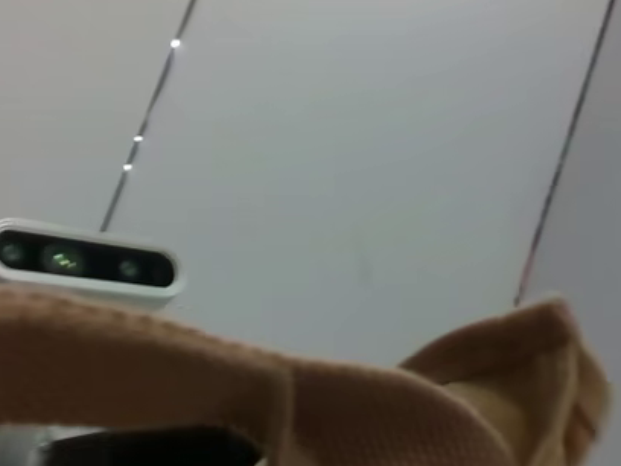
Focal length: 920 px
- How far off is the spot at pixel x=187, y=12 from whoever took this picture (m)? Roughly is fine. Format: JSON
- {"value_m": 0.80}
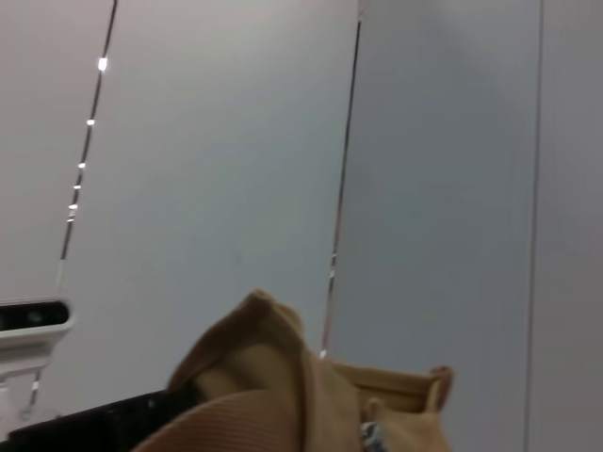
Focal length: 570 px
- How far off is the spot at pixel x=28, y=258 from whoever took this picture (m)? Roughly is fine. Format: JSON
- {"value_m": 0.72}
